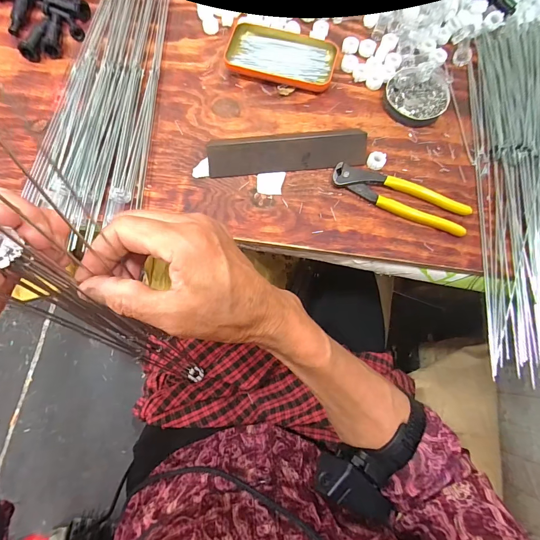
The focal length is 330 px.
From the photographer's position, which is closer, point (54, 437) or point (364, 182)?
point (364, 182)

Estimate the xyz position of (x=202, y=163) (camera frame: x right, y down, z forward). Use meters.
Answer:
(-0.085, -0.134, 0.418)

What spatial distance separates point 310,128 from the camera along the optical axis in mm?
435

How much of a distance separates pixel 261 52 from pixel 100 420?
1100 millimetres

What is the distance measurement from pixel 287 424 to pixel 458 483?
268 millimetres

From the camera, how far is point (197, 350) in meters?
0.509

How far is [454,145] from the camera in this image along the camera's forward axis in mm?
432

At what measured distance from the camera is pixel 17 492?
94.4cm

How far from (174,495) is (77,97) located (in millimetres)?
491

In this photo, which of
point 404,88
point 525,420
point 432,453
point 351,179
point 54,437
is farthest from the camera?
point 54,437

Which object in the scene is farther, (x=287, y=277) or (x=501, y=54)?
(x=287, y=277)

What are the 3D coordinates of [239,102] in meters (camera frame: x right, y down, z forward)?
(-0.041, -0.223, 0.446)

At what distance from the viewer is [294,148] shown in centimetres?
40.4

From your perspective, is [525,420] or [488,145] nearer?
[488,145]

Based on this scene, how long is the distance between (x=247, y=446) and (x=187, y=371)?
0.147 meters

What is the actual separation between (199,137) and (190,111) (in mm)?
43

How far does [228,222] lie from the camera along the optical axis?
40.0 centimetres

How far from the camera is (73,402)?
1.042 meters

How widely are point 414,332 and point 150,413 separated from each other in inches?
34.78

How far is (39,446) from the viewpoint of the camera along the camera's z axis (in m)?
0.997

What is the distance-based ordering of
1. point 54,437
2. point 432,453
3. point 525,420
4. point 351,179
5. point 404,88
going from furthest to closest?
1. point 54,437
2. point 525,420
3. point 404,88
4. point 351,179
5. point 432,453

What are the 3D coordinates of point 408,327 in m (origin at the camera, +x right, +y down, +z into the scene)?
(0.455, 0.190, 1.099)

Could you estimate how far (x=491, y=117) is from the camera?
0.437m
